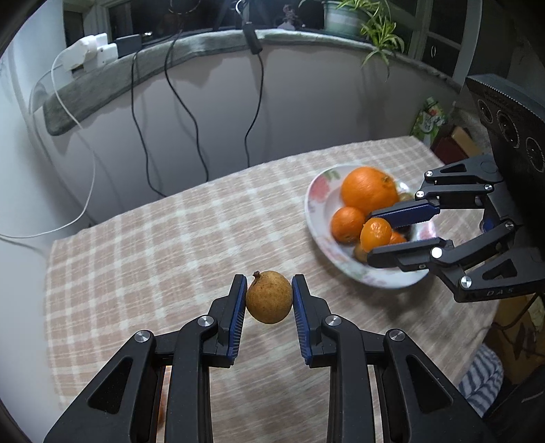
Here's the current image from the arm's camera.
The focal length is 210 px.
Estimate the distance from the camera to pixel 382,327.
(A) 73.3 cm (B) 8.7 cm (C) 17.7 cm (D) 36.0 cm
(C)
Which is farther away in this picture, pixel 150,223 or pixel 433,132?
(A) pixel 150,223 (B) pixel 433,132
(B)
How far off is pixel 251,240 from whoever took this picture?
(A) 39.1 cm (B) 23.7 cm
(B)
Now determine: pixel 299,226 or pixel 281,315, which is farther from the camera?
(A) pixel 281,315 (B) pixel 299,226
(B)
Estimate depth: pixel 165,275.
(A) 20.4 cm (B) 44.3 cm
(A)
